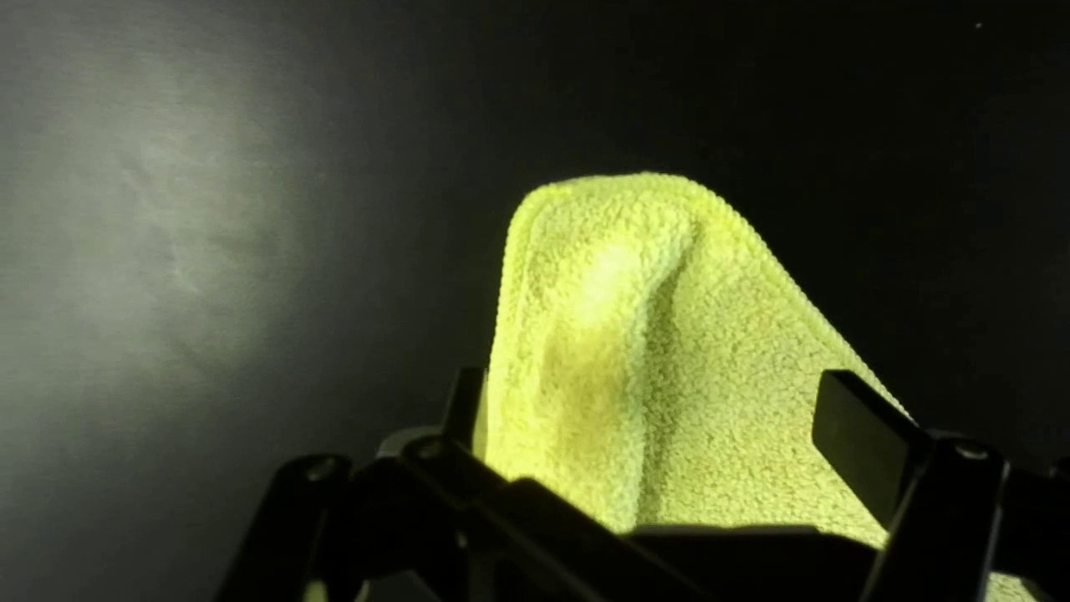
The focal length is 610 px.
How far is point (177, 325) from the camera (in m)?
0.198
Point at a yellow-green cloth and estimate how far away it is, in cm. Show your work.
Position in the image: (666, 344)
Edge pixels: (493, 345), (865, 365)
Span in the image = √((865 − 493)² + (365 − 345)²) = 373 px
Physical span ≈ 11.2 cm
Distance = focal length × physical span ÷ span in the image = 610 × 11.2 ÷ 373 = 18.3 cm
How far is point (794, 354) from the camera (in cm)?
18.3
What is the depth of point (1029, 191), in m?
0.173
